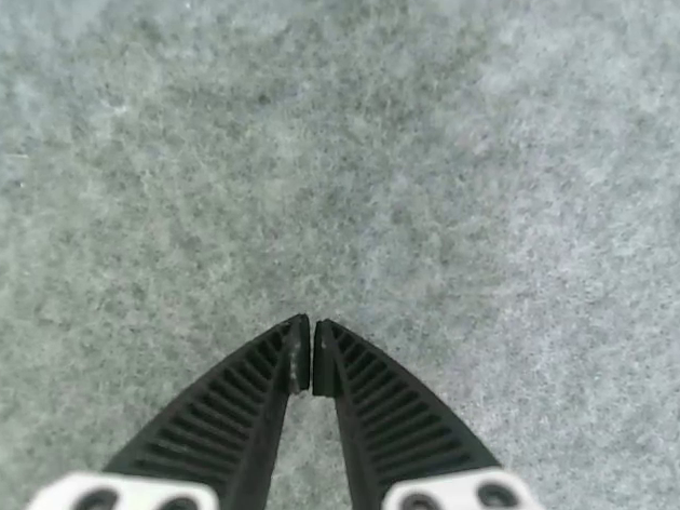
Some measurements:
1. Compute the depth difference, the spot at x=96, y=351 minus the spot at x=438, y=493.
~0.053 meters.
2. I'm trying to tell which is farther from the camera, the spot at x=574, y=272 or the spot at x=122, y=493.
The spot at x=574, y=272.
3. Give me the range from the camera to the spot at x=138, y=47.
~0.118 meters.
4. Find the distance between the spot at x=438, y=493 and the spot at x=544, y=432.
~0.082 meters.
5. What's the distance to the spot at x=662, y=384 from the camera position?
~0.141 meters.
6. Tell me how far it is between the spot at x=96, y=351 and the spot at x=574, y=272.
~0.129 meters.
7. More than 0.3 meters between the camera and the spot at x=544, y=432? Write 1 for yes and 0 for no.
0
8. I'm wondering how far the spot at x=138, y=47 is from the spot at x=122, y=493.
~0.098 meters.
